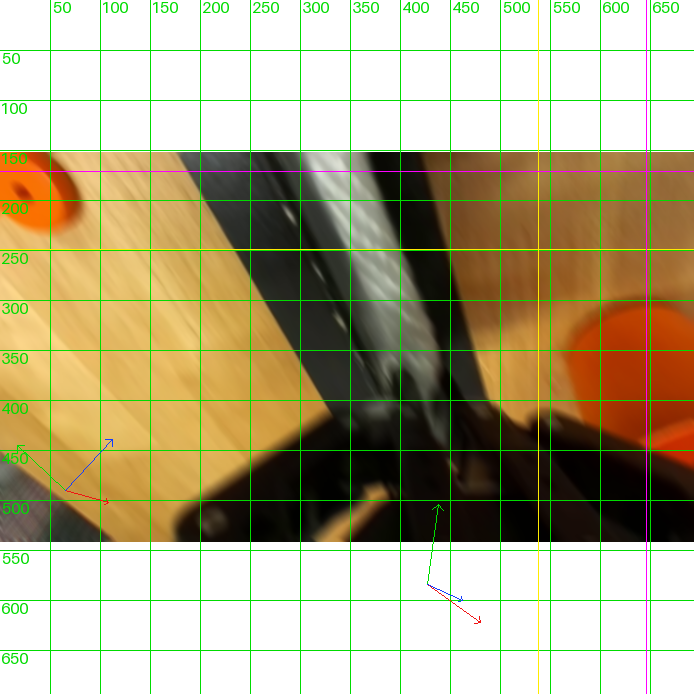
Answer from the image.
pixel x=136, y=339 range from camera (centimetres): 25.0
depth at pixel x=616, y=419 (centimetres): 16.1
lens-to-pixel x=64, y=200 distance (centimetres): 18.9
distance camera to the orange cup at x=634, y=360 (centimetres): 17.2
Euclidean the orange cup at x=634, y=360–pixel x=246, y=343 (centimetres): 19.2
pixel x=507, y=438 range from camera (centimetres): 10.7
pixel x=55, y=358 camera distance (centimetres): 26.6
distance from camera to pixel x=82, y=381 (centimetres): 27.7
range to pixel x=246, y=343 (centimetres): 24.3
